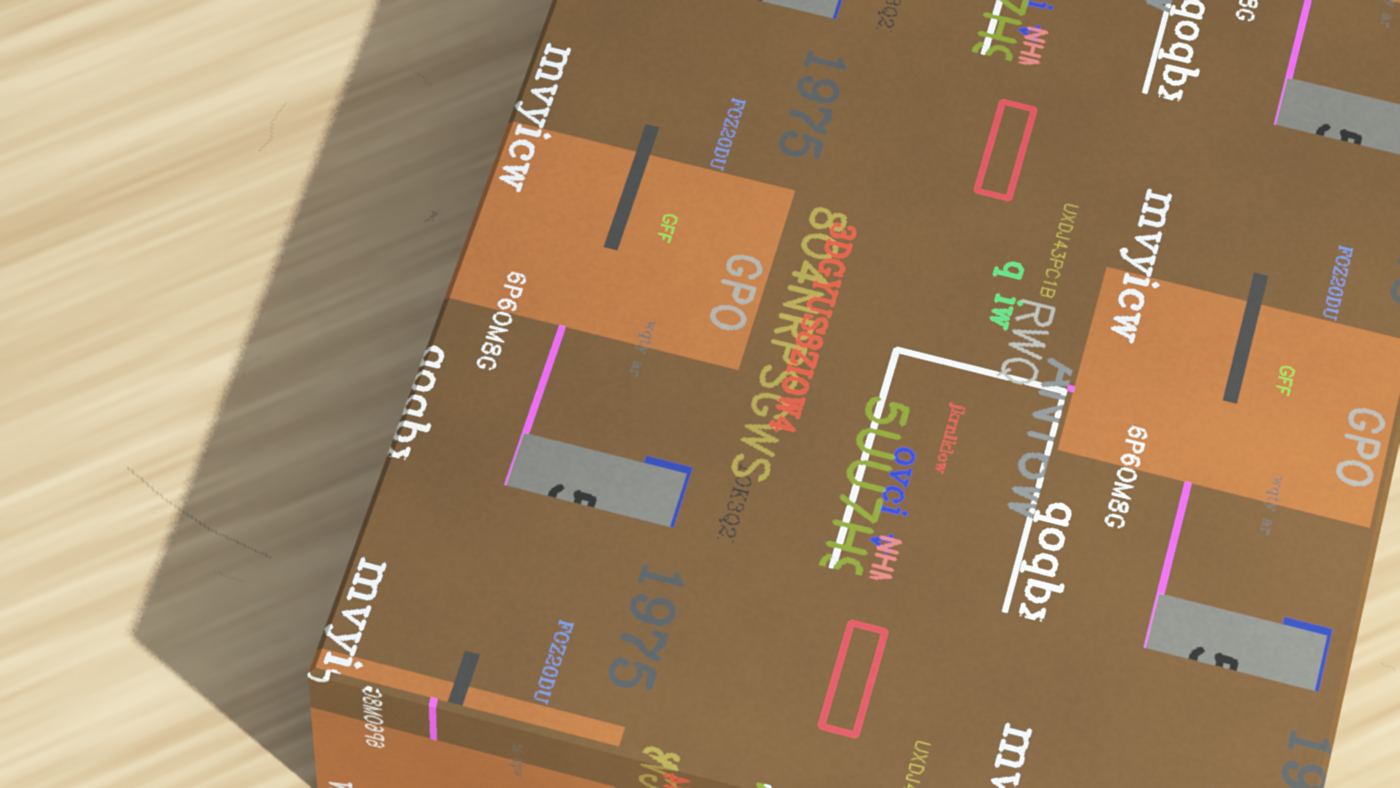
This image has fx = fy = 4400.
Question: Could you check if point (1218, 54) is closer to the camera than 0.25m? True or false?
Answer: false

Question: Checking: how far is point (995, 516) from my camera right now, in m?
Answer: ~0.559m

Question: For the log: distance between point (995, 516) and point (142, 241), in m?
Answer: ~0.135m

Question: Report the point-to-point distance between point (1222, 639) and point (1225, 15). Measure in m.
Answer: ~0.097m

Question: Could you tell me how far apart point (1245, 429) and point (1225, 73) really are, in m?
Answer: ~0.057m

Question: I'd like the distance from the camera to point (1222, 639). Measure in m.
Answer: ~0.551m

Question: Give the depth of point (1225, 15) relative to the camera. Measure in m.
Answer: ~0.602m

